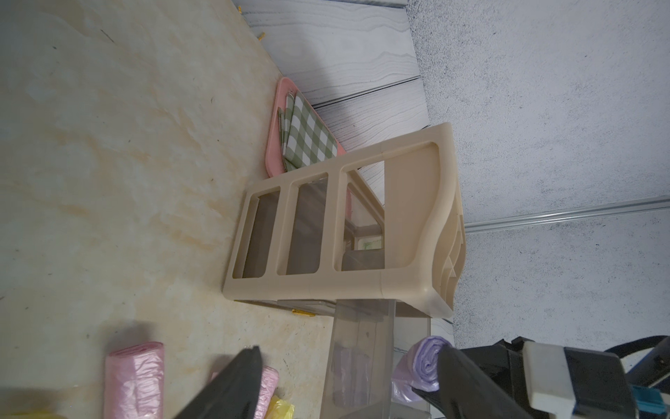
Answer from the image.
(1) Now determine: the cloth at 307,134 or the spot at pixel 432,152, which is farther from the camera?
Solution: cloth at 307,134
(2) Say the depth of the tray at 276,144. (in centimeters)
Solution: 42.4
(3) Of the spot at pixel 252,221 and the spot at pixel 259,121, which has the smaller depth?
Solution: spot at pixel 252,221
